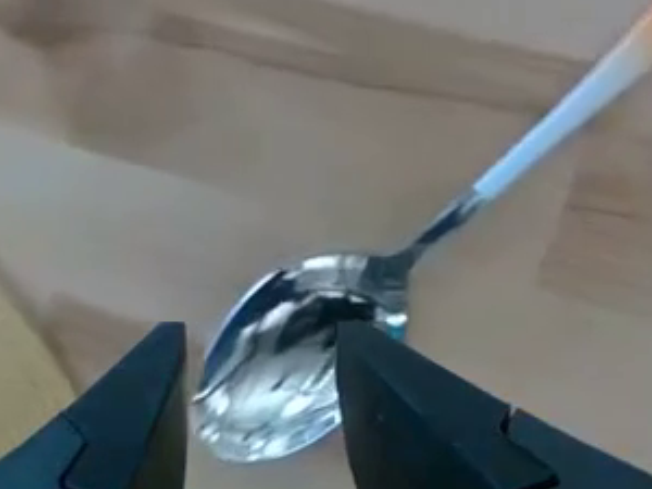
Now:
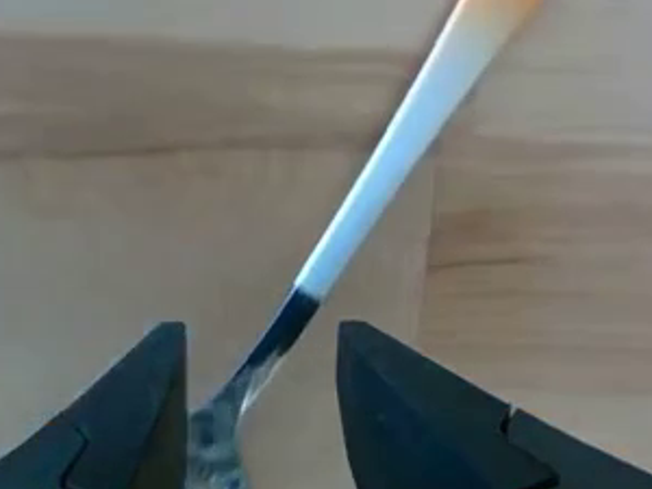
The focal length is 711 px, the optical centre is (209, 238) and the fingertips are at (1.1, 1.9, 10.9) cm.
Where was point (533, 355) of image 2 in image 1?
[628, 289]
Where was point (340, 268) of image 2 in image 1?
[501, 188]
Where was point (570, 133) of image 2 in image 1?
out of view
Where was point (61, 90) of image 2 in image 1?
[357, 41]
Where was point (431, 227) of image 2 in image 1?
[575, 179]
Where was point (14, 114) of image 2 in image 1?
[325, 50]
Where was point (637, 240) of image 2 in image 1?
out of view
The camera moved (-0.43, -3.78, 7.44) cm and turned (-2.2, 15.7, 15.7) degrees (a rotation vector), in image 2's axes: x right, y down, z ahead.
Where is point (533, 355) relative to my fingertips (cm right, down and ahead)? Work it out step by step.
Same point in image 1: (628, 289)
Lens distortion: small
With the camera's turn undone = (628, 289) rotated by (2.2, -15.7, -15.7) degrees = (394, 180)
Shift in y = 180 − 355 = -175 px
Pixels from centre = 180 − 238 = -58 px
Depth = (focal length × move down − pixels from centre × move ahead) ÷ shift = (711 × (-3.78) − (-58) × 7.44) ÷ (-175) = (-2687.58 − (-431.52)) ÷ (-175) = -2256.06 ÷ (-175) = 12.9 cm
Right of the camera = (x − centre x) × depth ÷ focal length = (533 − 209) × 12.9 ÷ 711 = 5.9 cm
Down from the camera = (y − centre y) × depth ÷ focal length = (355 − 238) × 12.9 ÷ 711 = 2.1 cm
Offset = (right, down, depth) − fingertips = (5.9, 2.1, 12.9) − (1.1, 1.9, 10.9) = (4.8, 0.2, 2.0) cm
Would the fingertips close on that exact spot? no
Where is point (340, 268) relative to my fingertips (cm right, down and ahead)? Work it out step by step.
Same point in image 1: (501, 188)
Lens distortion: small
With the camera's turn undone = (501, 188) rotated by (2.2, -15.7, -15.7) degrees = (269, 118)
Shift in y = 118 − 268 = -150 px
Pixels from centre = 118 − 238 = -120 px
Depth = (focal length × move down − pixels from centre × move ahead) ÷ shift = (711 × (-3.78) − (-120) × 7.44) ÷ (-150) = (-2687.58 − (-892.8)) ÷ (-150) = -1794.78 ÷ (-150) = 12.0 cm
Right of the camera = (x − centre x) × depth ÷ focal length = (340 − 209) × 12.0 ÷ 711 = 2.2 cm
Down from the camera = (y − centre y) × depth ÷ focal length = (268 − 238) × 12.0 ÷ 711 = 0.5 cm
Offset = (right, down, depth) − fingertips = (2.2, 0.5, 12.0) − (1.1, 1.9, 10.9) = (1.1, -1.4, 1.1) cm
Would the fingertips close on that exact spot? maybe
